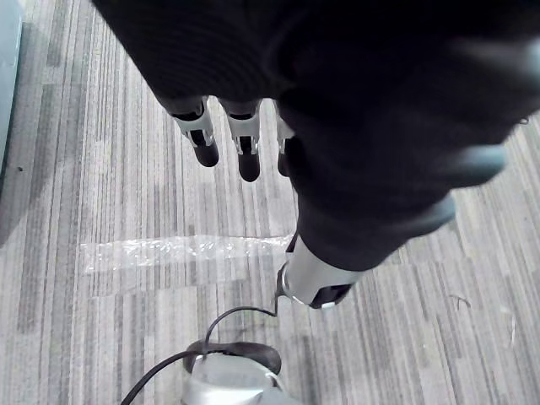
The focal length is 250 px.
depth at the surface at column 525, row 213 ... 0.832 meters.
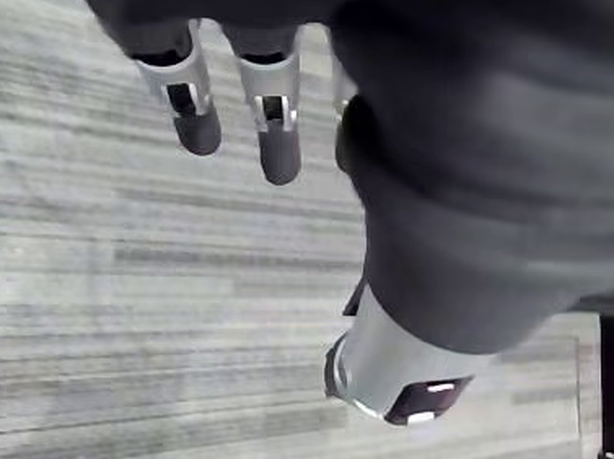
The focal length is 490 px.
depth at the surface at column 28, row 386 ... 0.508 meters.
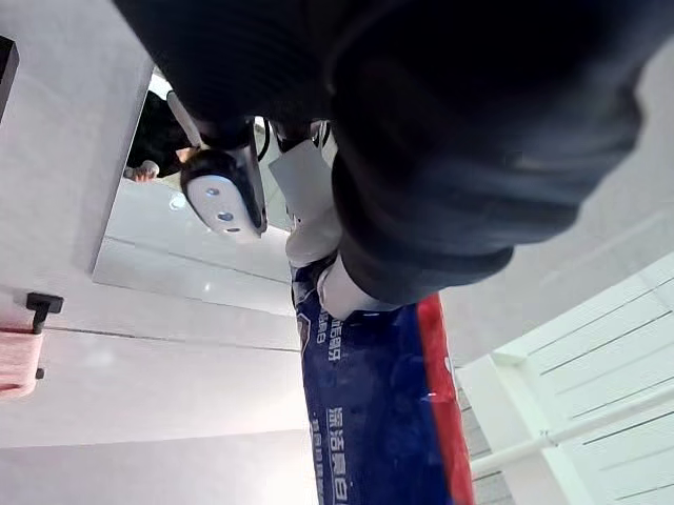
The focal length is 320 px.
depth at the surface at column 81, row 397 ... 0.905 meters.
